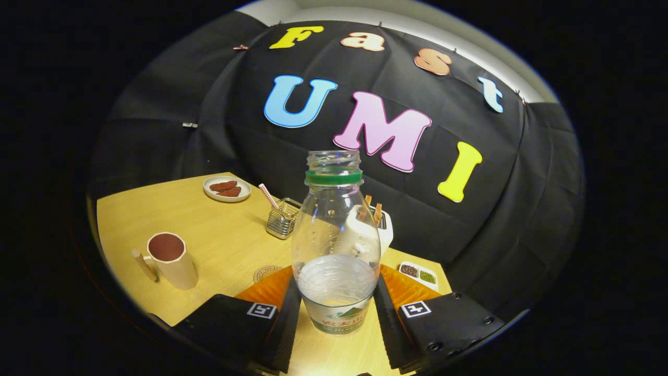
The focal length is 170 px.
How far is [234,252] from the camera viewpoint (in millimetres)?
342

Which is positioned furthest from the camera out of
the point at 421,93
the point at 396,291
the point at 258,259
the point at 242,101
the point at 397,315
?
the point at 242,101

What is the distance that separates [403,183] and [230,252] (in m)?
0.651

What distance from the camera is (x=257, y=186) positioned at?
2.561ft

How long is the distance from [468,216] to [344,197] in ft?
2.738

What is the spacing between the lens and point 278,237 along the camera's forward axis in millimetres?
466

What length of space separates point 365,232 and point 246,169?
869 millimetres

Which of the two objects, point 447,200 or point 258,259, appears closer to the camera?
point 258,259

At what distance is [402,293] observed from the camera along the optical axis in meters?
0.085

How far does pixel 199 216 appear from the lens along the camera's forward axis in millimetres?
392

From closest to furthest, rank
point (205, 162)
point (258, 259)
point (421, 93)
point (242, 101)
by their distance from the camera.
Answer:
point (258, 259) < point (421, 93) < point (242, 101) < point (205, 162)

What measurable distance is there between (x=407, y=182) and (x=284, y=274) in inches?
25.13

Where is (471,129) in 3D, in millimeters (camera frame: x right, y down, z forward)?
(613, -346, 549)

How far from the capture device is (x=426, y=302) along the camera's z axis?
64mm

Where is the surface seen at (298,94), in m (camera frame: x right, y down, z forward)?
(-0.182, -0.527, 0.639)

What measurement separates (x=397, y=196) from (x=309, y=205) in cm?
62.9

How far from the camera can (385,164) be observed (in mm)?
647

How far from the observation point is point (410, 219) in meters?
0.680

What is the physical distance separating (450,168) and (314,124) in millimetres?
616

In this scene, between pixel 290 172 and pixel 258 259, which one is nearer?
pixel 258 259

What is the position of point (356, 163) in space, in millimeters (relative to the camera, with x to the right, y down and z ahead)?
(10, -19, 91)

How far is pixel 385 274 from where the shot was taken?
11.2cm

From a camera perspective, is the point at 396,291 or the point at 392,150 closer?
the point at 396,291
